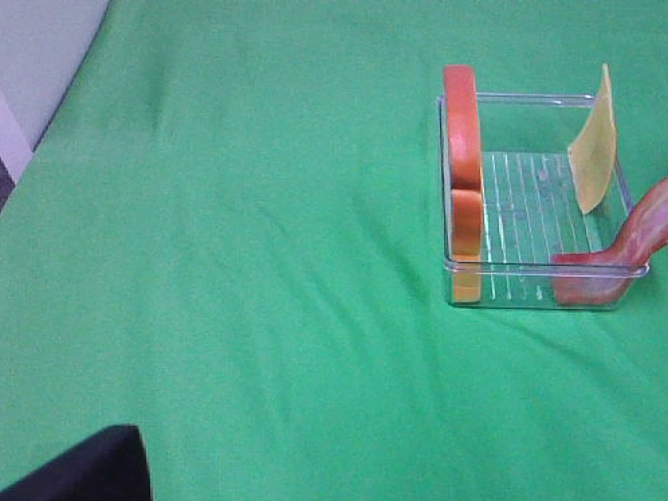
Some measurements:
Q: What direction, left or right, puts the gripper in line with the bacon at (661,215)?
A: right
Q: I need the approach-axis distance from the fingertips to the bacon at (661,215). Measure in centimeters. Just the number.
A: 30.2
